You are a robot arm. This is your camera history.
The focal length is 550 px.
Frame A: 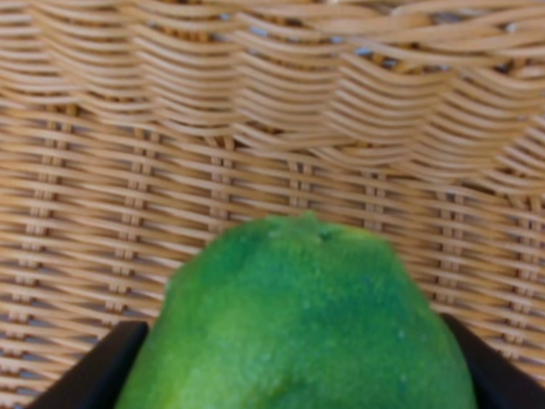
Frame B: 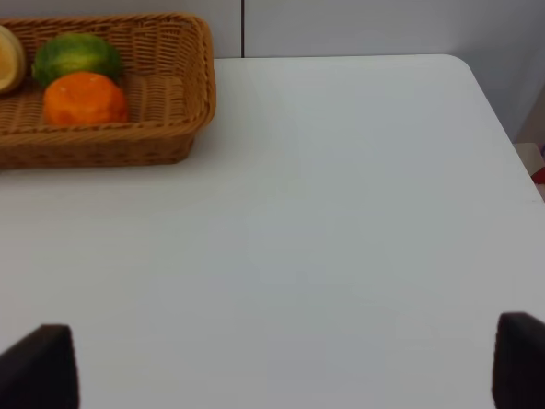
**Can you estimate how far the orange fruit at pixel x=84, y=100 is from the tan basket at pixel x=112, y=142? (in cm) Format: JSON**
{"value_cm": 5.7}

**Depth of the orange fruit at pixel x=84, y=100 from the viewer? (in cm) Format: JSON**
{"value_cm": 50.0}

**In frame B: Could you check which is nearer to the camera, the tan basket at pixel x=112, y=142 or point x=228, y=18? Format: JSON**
{"value": "tan basket at pixel x=112, y=142"}

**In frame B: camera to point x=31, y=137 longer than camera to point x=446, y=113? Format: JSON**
{"value": false}

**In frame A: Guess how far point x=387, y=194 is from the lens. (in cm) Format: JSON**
{"value_cm": 18.0}

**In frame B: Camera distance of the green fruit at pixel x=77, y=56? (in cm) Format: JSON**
{"value_cm": 54.2}

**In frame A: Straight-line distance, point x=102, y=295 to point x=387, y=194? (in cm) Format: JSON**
{"value_cm": 9.6}

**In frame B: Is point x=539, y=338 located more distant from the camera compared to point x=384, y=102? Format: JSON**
{"value": false}

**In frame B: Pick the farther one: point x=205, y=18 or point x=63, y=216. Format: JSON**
{"value": "point x=205, y=18"}

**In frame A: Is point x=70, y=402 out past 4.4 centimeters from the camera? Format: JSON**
{"value": true}

